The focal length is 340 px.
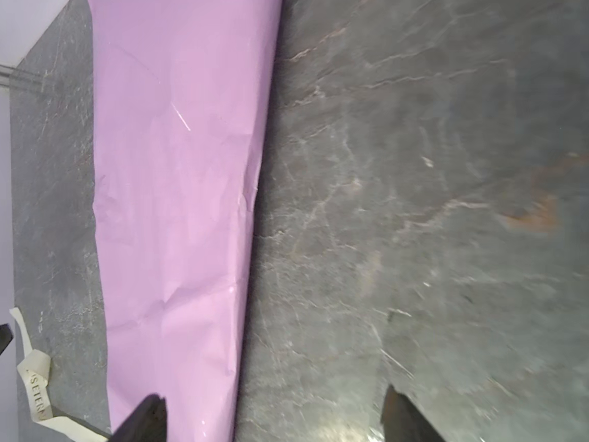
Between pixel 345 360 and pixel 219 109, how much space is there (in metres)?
0.157

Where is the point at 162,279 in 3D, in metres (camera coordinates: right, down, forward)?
(-0.100, 0.041, 0.256)

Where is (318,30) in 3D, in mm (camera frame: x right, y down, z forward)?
(14, -107, 207)

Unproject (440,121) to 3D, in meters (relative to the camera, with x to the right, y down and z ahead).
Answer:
(0.068, -0.044, 0.167)

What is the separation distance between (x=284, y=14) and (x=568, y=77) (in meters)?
0.157

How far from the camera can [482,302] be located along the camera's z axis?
157 mm

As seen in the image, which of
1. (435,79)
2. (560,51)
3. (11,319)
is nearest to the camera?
(560,51)

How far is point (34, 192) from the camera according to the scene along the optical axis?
53.7 cm

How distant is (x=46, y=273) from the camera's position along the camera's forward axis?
1.660 feet

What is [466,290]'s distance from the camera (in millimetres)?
161

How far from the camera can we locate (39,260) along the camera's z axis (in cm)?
52.7

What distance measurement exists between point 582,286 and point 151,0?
28.2 centimetres

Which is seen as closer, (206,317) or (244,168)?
(244,168)

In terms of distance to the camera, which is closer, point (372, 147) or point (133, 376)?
point (372, 147)

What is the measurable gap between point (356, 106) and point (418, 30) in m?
0.043

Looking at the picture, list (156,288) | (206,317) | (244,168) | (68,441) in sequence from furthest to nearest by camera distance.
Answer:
(68,441), (156,288), (206,317), (244,168)

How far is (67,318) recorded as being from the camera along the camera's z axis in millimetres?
452

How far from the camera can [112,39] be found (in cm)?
26.5

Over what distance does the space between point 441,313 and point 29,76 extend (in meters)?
0.689

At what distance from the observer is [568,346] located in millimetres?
140

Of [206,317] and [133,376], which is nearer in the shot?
[206,317]

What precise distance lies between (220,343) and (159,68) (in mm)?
180

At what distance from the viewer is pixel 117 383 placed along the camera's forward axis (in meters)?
0.283
